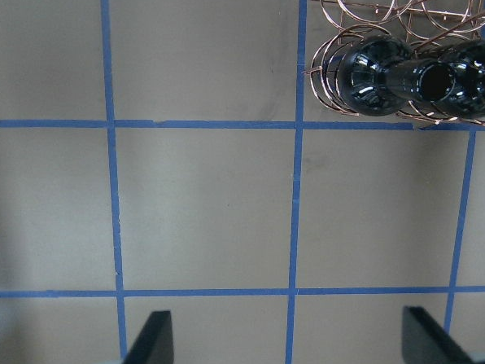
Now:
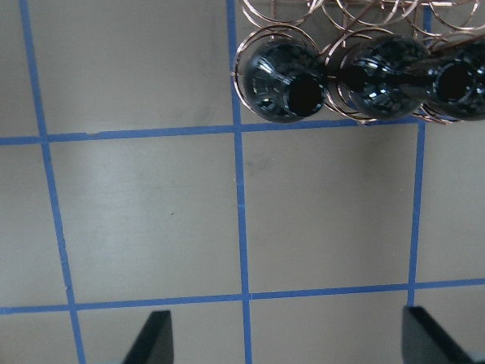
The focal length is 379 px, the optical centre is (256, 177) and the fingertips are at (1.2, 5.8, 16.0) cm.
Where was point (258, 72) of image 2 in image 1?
[357, 66]
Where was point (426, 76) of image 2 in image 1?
out of view
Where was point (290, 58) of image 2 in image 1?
[390, 53]
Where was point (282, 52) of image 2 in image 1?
[380, 48]
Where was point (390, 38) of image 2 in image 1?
[473, 43]
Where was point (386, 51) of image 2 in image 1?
[474, 54]
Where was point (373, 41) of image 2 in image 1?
[457, 46]
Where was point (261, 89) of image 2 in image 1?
[358, 82]
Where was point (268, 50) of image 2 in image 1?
[364, 46]
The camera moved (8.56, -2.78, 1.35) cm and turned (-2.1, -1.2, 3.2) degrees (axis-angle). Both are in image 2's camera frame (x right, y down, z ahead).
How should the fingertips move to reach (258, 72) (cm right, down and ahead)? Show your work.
Same point in image 1: (357, 66)
Lens distortion: small
Without the rotation = (357, 66) rotated by (2.1, 1.2, -3.2) degrees = (360, 44)
Disparity in x = 360 - 258 = 102 px
Pixels from centre = 360 - 256 = 104 px
Depth = (focal length * move right - pixels from centre * move ahead) / disparity = (379 * 8.56 - 104 * 1.35) / 102 = (3244.24 - 140.4) / 102 = 3103.84 / 102 = 30.4 cm
Right of the camera = (x - centre x) * depth / focal length = (258 - 256) * 30.4 / 379 = 0.2 cm
Down from the camera = (y - centre y) * depth / focal length = (72 - 177) * 30.4 / 379 = -8.4 cm
Offset = (right, down, depth) - fingertips = (0.2, -8.4, 30.4) - (1.2, 5.8, 16.0) = (-1.0, -14.2, 14.4) cm
Is that point where the fingertips would close? no
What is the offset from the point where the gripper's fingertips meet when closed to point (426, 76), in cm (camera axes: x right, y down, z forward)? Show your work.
Same point in image 1: out of view, so can't triangulate
Depth: about 26.7 cm
Right of the camera = (x - centre x) * depth / focal length = (426 - 256) * 26.7 / 379 = 12.0 cm
Down from the camera = (y - centre y) * depth / focal length = (76 - 177) * 26.7 / 379 = -7.1 cm
Offset = (right, down, depth) - fingertips = (12.0, -7.1, 26.7) - (1.2, 5.8, 16.0) = (10.8, -12.9, 10.7) cm
Is that point where the fingertips would close? no
